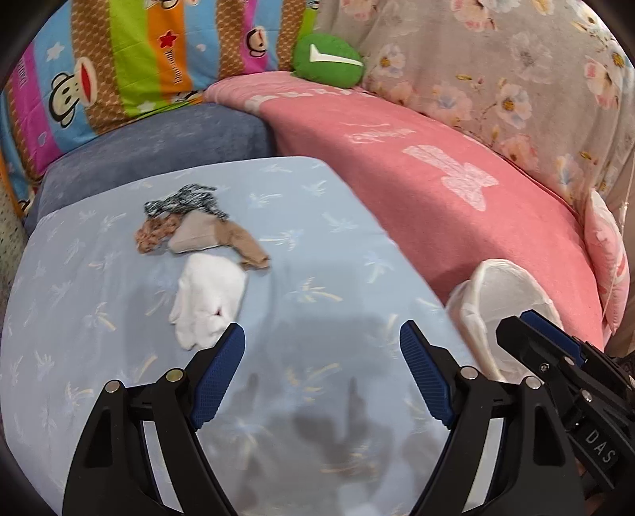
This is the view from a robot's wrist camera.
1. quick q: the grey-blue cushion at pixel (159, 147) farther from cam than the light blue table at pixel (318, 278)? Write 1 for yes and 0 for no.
1
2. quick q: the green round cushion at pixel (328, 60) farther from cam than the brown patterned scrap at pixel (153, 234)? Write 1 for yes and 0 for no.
1
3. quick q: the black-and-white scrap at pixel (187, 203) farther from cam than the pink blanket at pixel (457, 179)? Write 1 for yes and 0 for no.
0
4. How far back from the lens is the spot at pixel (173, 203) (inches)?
9.9 in from the camera.
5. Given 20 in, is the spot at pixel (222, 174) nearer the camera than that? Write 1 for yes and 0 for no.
1
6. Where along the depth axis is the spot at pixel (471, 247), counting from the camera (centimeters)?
The spot at pixel (471, 247) sits about 38.2 cm away.
